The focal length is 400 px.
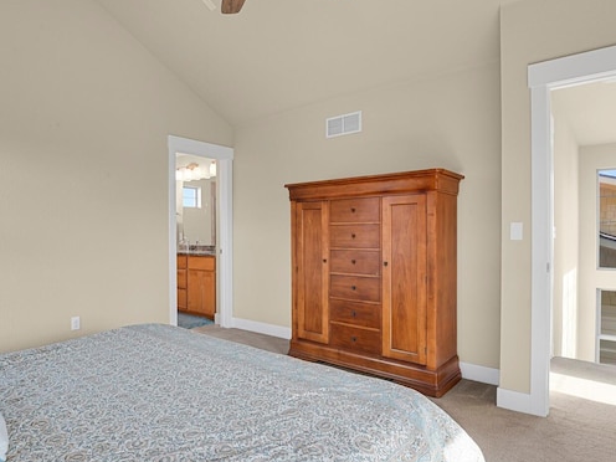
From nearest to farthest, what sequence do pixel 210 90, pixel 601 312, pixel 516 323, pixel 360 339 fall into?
1. pixel 516 323
2. pixel 360 339
3. pixel 210 90
4. pixel 601 312

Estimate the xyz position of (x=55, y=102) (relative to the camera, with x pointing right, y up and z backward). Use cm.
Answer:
(-218, 111, -333)

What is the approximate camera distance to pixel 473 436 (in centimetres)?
240

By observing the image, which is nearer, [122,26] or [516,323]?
[516,323]

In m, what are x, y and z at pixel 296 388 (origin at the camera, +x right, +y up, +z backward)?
(-0.05, -0.60, -1.52)

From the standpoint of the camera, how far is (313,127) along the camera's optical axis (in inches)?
172

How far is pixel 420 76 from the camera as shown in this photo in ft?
11.9

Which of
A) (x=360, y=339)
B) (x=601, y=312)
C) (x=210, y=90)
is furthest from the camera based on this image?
(x=601, y=312)

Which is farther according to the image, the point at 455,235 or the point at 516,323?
the point at 455,235

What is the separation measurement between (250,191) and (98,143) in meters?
1.80

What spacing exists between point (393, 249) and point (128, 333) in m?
1.99

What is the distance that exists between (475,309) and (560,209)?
6.05ft

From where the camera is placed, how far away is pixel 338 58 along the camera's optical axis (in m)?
3.67

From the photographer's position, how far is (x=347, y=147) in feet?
13.5

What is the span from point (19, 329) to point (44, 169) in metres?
1.33

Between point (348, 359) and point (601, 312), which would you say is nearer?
point (348, 359)

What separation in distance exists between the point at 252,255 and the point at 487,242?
260 cm

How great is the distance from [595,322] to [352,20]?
528 centimetres

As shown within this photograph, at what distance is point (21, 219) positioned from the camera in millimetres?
3095

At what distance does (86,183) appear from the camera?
3.53m

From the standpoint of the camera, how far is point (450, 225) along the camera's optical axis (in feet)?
10.9

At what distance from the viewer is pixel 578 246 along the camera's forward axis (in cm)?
579

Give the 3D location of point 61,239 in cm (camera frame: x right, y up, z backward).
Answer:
(-214, -7, -334)
